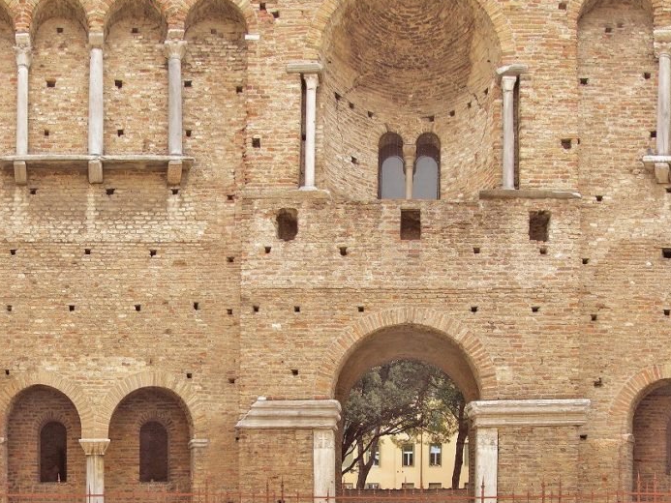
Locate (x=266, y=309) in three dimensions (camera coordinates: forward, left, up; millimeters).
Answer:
(23435, 1153, -968)

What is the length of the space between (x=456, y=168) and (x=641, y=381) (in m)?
5.22

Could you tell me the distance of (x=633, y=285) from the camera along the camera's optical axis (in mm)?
23735

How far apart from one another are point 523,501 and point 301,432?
151 inches

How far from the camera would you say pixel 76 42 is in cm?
2493

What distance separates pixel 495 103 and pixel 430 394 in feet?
62.2

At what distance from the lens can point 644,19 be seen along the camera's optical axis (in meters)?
24.2

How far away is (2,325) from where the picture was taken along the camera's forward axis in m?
24.3

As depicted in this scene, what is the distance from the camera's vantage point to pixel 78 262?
24.4 m

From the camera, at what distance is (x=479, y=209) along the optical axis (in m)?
23.5

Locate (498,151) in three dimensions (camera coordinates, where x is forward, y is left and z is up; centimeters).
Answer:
(2408, -284, 175)

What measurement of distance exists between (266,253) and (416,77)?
4866 millimetres

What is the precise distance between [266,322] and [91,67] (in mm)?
5534

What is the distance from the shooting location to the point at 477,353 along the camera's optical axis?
23153 mm

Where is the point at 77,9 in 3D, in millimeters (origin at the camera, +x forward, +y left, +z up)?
(24666, 4554, 4296)

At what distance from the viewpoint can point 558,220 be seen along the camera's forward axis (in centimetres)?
2341

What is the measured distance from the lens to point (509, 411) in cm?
2289

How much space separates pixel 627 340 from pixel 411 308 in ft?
12.5
